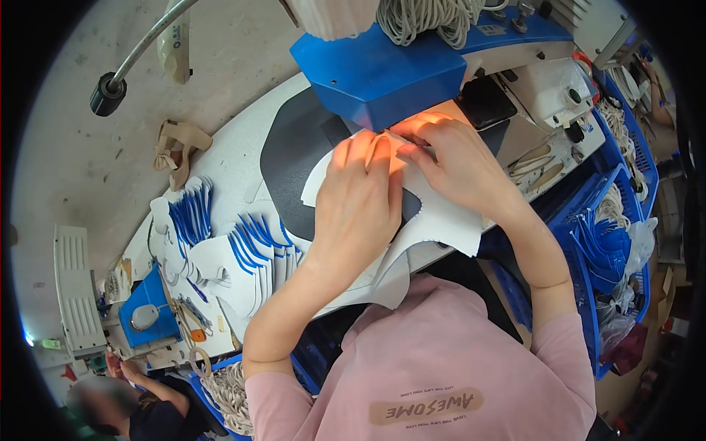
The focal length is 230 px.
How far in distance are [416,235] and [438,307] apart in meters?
0.213

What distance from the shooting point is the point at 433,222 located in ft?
0.688

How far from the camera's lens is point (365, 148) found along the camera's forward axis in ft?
0.644

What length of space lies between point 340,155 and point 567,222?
627 millimetres

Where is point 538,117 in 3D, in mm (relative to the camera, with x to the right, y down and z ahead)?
(233, -145, 191)

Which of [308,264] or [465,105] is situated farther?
[465,105]

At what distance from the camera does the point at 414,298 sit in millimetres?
425

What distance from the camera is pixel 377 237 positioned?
192 millimetres

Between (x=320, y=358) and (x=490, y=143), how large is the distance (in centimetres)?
77.4

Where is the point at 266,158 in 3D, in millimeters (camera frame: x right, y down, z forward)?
(-115, -91, 260)

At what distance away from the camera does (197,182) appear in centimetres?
46.3

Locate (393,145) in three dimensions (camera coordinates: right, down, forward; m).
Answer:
(0.039, -0.091, 0.228)

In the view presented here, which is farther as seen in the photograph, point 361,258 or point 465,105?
point 465,105

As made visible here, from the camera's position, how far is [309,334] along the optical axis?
2.425ft

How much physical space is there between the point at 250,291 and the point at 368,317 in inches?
9.47

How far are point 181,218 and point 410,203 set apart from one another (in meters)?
0.509

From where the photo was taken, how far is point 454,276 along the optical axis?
1.650 feet

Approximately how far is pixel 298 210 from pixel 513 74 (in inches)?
11.97

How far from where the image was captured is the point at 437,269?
502 mm

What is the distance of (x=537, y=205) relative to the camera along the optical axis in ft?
2.310
